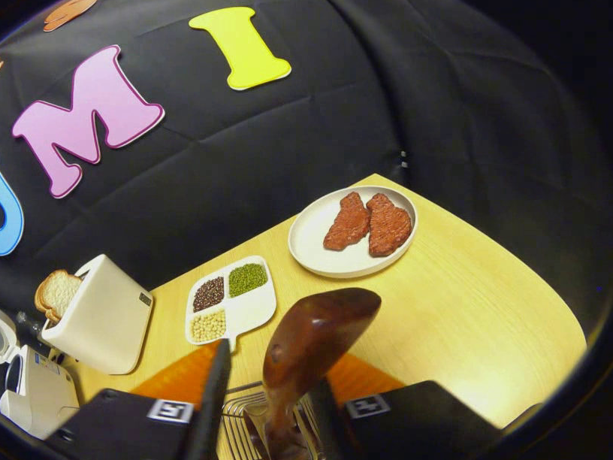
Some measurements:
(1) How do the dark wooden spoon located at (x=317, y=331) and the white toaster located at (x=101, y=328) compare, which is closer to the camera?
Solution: The closer one is the dark wooden spoon.
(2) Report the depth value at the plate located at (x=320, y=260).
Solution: Looks like 35.0 centimeters.
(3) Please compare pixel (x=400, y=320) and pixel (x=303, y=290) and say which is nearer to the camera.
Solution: Pretty sure it's pixel (x=400, y=320).
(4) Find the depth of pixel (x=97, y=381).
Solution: Its depth is about 23.7 centimeters.
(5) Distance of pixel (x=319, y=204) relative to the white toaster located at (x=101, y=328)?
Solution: Around 44.9 centimeters, point to point.
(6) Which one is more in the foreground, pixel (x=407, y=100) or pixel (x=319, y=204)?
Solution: pixel (x=319, y=204)
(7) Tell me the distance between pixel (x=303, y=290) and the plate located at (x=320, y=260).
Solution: I get 5.8 centimeters.
